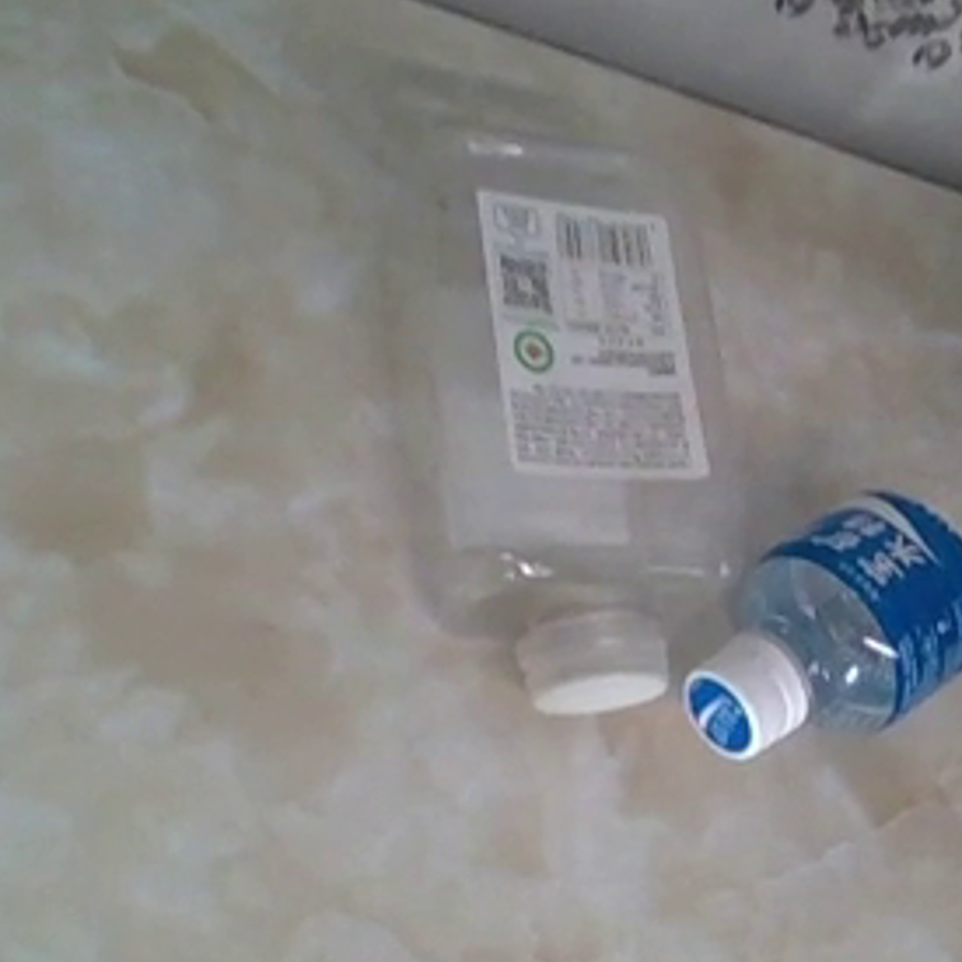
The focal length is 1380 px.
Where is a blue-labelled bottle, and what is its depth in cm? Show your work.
Pixel: (876, 606)
Edge pixels: (828, 516), (950, 678)
Size in the image = sqrt((950 - 828)^2 + (678 - 516)^2) = 203 px
True size ≈ 6.0 cm
Distance from the camera = focal length * true size / size in the image = 1380 * 6.0 / 203 = 40.8 cm
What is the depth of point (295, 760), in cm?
36.6
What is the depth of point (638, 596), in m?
0.39
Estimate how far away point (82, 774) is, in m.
0.34
